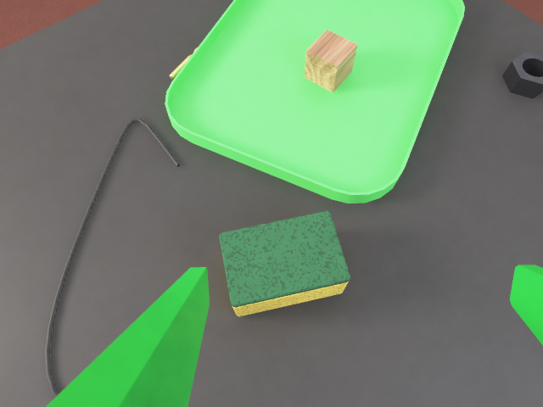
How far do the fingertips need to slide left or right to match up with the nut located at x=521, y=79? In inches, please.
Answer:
right: 8.4 in
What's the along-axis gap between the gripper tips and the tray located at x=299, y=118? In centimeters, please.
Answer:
29.5 cm
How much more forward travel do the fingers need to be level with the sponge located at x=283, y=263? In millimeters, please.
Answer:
159 mm
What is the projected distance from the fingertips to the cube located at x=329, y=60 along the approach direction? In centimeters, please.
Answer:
29.5 cm
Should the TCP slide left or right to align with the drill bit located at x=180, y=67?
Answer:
left
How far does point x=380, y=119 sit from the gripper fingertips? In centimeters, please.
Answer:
30.3 cm
